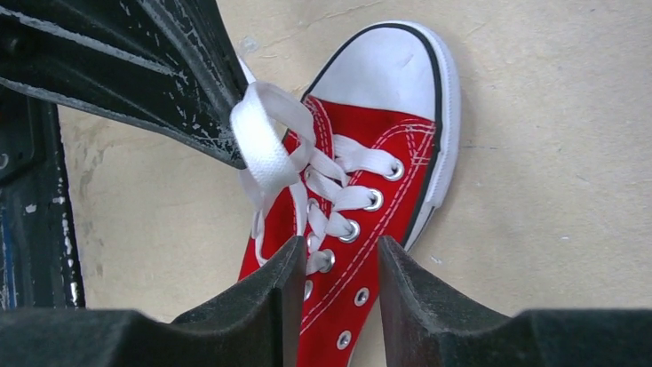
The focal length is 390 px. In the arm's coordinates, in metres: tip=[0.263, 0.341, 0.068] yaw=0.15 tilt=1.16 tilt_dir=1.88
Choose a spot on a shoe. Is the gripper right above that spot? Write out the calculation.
Shoe: pixel (378, 153)
Where the gripper would land: (348, 245)
Gap right in the picture ≈ 0.014 m
Gap up in the picture ≈ 0.038 m
Picture right, in the arm's axes = (cos(yaw), sin(yaw)) = (cos(0.15), sin(0.15)) = (0.989, 0.149)
Picture up, in the arm's axes = (-sin(yaw), cos(yaw)) = (-0.149, 0.989)
Move = gap right * picture right + gap up * picture up = 0.014 * (0.989, 0.149) + 0.038 * (-0.149, 0.989) = (0.008, 0.040) m
Goal = tip + move = (0.263, 0.341) + (0.008, 0.040) = (0.271, 0.381) m
Distance to move = sqrt(0.008^2 + 0.040^2) = 0.041 m
Lined up (within 0.02 m)? 0.041 >= 0.02, so no
